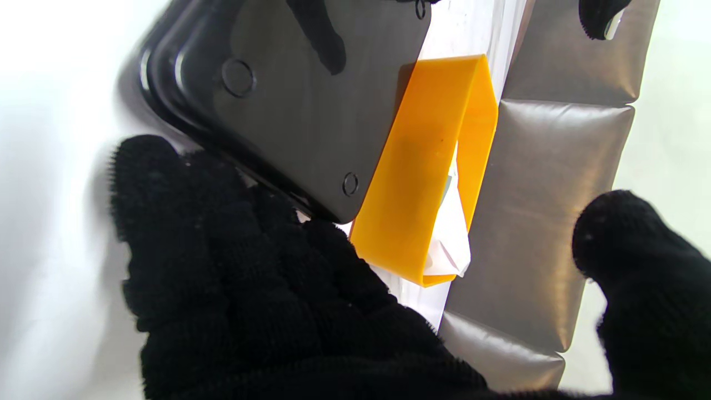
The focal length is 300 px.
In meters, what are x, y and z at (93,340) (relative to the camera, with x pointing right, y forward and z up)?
(-0.093, 0.107, -0.050)

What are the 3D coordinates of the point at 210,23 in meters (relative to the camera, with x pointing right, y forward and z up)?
(-0.044, 0.092, 0.054)

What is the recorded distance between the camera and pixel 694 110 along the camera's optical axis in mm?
406

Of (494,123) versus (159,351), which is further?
(494,123)

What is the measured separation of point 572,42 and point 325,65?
1.912 feet

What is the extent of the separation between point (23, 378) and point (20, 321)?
1.9cm

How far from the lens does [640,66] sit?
0.453 metres

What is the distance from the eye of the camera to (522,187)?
0.499m

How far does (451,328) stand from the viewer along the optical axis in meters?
0.512

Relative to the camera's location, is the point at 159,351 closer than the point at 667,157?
Yes

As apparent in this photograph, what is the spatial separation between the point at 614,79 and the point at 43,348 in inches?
26.45

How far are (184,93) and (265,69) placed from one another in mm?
32

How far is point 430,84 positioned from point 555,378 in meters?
0.449

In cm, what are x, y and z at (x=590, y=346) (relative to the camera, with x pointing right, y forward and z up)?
(32.0, 40.6, -19.8)

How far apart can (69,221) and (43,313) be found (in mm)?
30

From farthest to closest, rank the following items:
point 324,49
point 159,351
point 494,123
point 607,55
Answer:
1. point 607,55
2. point 494,123
3. point 324,49
4. point 159,351

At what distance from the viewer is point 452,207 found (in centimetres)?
24.7

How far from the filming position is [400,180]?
0.210 m

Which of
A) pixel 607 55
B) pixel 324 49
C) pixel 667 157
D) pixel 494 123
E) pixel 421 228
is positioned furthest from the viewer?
pixel 607 55

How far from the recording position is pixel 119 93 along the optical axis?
9.9 cm

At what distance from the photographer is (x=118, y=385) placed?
11.6 centimetres

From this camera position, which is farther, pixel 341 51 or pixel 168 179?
pixel 341 51

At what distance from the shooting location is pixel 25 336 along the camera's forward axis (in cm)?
9.1
